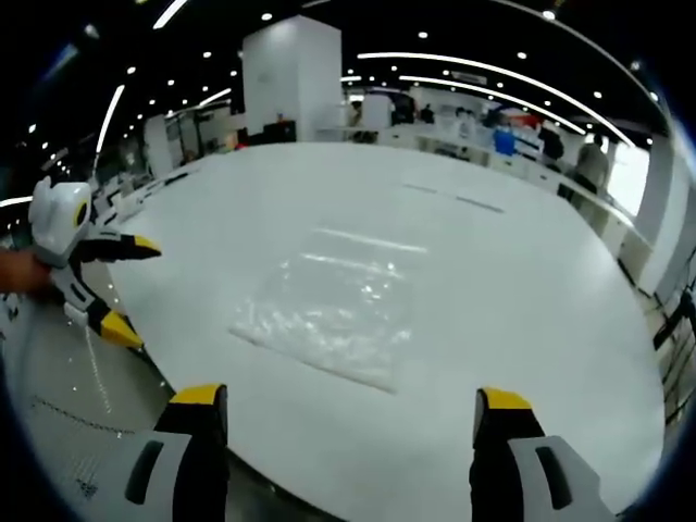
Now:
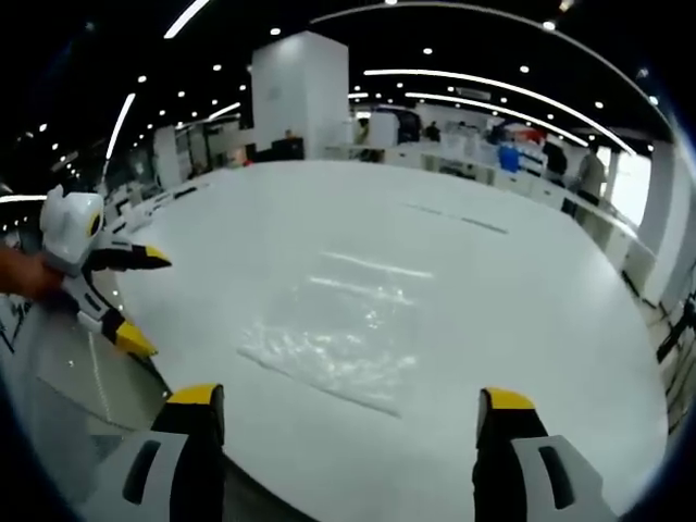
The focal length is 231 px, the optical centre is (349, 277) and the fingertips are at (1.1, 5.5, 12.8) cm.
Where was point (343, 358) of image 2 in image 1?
[334, 333]
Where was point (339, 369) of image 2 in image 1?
[331, 344]
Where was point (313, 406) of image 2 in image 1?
[305, 383]
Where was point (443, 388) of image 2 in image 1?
[438, 364]
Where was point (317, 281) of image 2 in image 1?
[308, 257]
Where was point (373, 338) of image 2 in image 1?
[365, 312]
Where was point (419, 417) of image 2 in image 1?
[414, 393]
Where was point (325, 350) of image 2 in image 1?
[316, 325]
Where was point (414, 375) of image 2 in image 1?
[408, 350]
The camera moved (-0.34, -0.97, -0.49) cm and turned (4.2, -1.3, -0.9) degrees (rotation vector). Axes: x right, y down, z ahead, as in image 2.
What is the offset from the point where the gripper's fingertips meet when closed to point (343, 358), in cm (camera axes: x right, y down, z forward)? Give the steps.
Same point in image 1: (334, 333)
Lens distortion: small
Corrected for the turn = (334, 333) rotated by (-4.2, 1.3, 0.9) degrees = (338, 351)
Disparity in y = 351 - 358 = -7 px, too small to triangulate
Estimated depth ≈ 20.5 cm
Right of the camera ≈ -0.5 cm
Down from the camera ≈ 7.6 cm
Offset = (right, down, depth) - fingertips = (-0.5, 7.6, 20.5) - (1.1, 5.5, 12.8) = (-1.6, 2.1, 7.7) cm
Between the fingers? no
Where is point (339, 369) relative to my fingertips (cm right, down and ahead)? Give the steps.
Same point in image 1: (331, 344)
Lens distortion: small
Corrected for the turn = (331, 344) rotated by (-4.2, 1.3, 0.9) degrees = (335, 362)
Disparity in y = 362 - 369 = -7 px, too small to triangulate
Estimated depth ≈ 19.6 cm
Right of the camera ≈ -0.8 cm
Down from the camera ≈ 8.3 cm
Offset = (right, down, depth) - fingertips = (-0.8, 8.3, 19.6) - (1.1, 5.5, 12.8) = (-1.9, 2.8, 6.8) cm
Between the fingers? no
